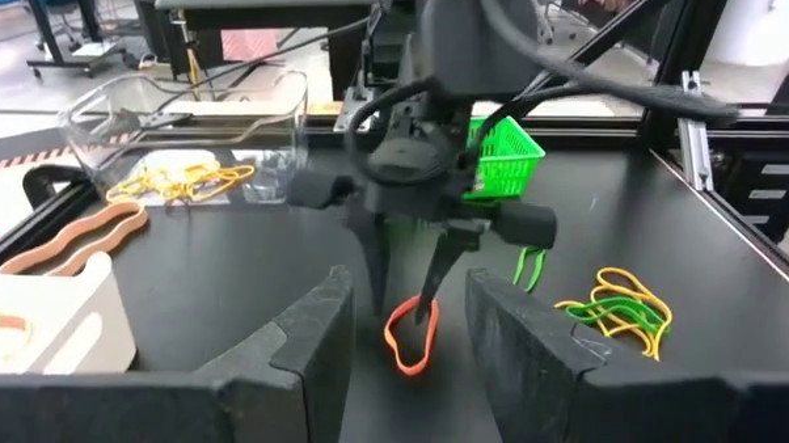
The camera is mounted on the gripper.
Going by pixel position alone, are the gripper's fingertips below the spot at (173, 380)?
No.
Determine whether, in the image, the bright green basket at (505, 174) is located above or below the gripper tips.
The bright green basket at (505, 174) appears above the gripper tips in the image.
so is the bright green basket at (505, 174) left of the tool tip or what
no
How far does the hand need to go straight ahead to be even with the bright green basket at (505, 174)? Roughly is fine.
Estimated 14 inches.
